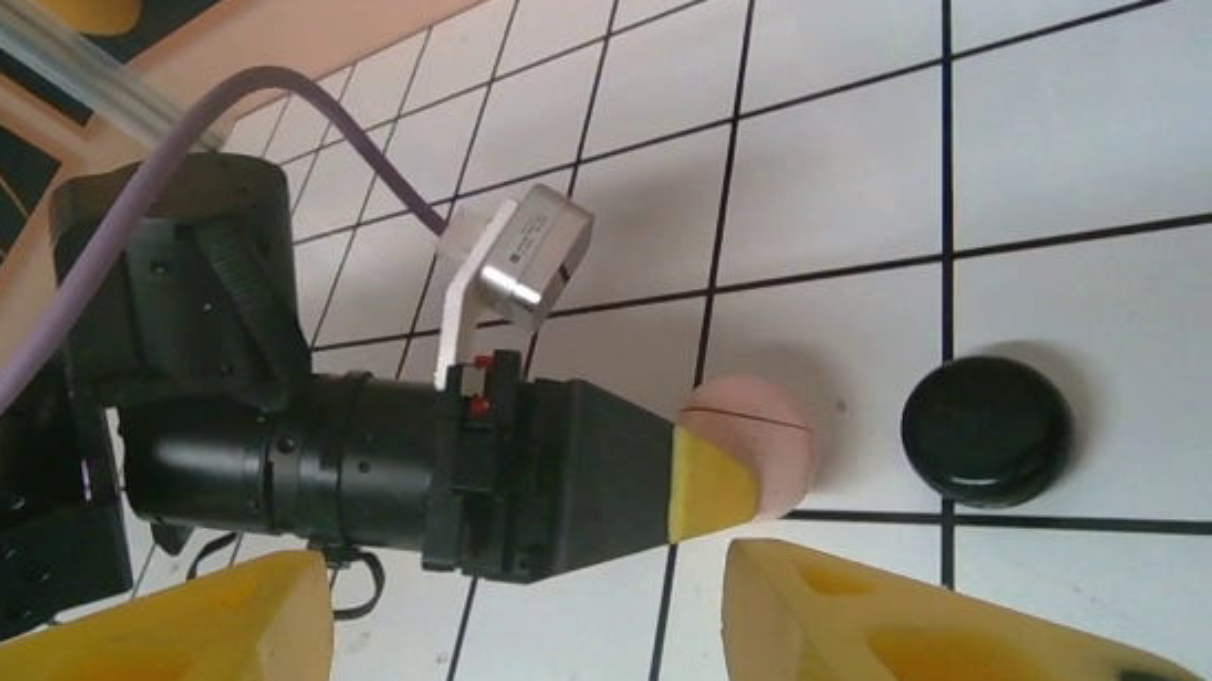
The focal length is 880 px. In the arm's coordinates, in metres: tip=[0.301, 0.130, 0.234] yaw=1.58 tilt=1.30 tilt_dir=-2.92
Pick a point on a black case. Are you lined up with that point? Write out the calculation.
Black case: pixel (987, 430)
Where the gripper would land, going straight down: below the image
Gap right in the image ~ 0.031 m
Gap up in the image ~ 0.110 m
Image right, in the arm's axes = (cos(yaw), sin(yaw)) = (cos(1.58), sin(1.58)) = (-0.009, 1.000)
Image up, in the arm's axes = (-sin(yaw), cos(yaw)) = (-1.000, -0.009)
Move = gap right * image right + gap up * image up = 0.031 * (-0.009, 1.000) + 0.110 * (-1.000, -0.009) = (-0.110, 0.030) m
Target = tip + move = (0.301, 0.130) + (-0.110, 0.030) = (0.191, 0.160) m
Length of the move = sqrt((-0.110)**2 + 0.030**2) = 0.114 m
Lined up (within 0.02 m)? 0.114 >= 0.02, so no
